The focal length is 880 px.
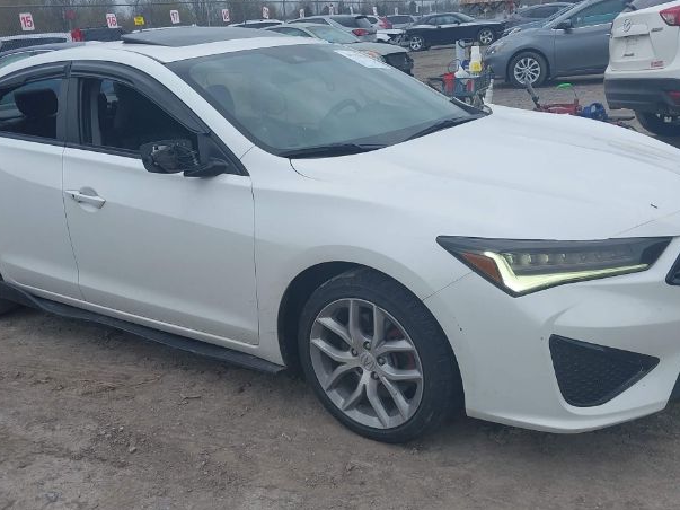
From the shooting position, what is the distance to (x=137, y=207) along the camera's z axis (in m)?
4.14

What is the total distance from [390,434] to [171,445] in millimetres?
959

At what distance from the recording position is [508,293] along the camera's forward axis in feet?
10.1

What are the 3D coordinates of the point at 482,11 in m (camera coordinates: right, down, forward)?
(9.35, -15.98, 58.26)

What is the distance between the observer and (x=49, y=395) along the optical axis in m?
4.38

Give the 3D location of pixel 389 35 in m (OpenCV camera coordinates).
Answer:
(1.99, -8.79, 35.48)

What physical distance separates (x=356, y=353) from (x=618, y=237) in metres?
1.12

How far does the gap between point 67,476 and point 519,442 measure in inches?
72.7

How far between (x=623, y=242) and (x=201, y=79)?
2.10m

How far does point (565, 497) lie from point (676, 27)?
6.11 meters

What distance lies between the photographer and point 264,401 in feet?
13.5

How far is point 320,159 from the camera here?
3.76 m

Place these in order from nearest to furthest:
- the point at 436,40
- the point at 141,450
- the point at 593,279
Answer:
the point at 593,279, the point at 141,450, the point at 436,40

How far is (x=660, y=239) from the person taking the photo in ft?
10.4

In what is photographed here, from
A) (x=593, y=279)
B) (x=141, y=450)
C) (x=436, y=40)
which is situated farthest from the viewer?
(x=436, y=40)

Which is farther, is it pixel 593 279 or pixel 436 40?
pixel 436 40

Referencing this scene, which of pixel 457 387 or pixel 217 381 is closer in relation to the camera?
pixel 457 387

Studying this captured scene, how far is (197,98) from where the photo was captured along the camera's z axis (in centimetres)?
403

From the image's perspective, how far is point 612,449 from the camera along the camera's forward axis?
3433mm

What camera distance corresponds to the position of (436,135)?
4.11m

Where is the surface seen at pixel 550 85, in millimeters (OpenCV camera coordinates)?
(3903, -3138, 16349)

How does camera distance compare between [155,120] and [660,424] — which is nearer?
[660,424]

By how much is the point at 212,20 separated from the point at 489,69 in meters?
28.7
